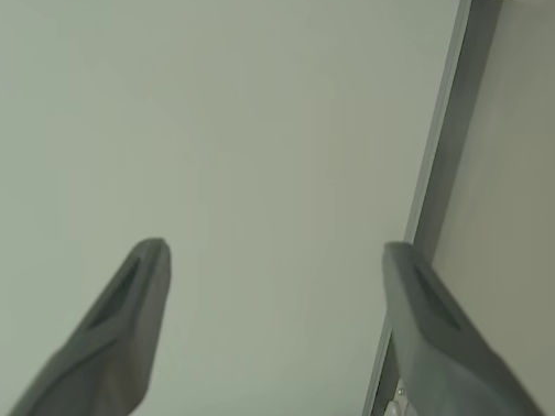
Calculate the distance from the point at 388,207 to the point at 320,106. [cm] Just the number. 22.6
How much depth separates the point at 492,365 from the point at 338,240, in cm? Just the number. 88.6
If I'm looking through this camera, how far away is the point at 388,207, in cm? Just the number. 95.4
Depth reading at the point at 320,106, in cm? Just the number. 85.4
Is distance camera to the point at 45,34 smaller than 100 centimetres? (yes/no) Yes.
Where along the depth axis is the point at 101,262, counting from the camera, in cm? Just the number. 90.6
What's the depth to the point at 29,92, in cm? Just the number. 77.1
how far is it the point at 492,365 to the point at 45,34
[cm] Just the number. 79.7
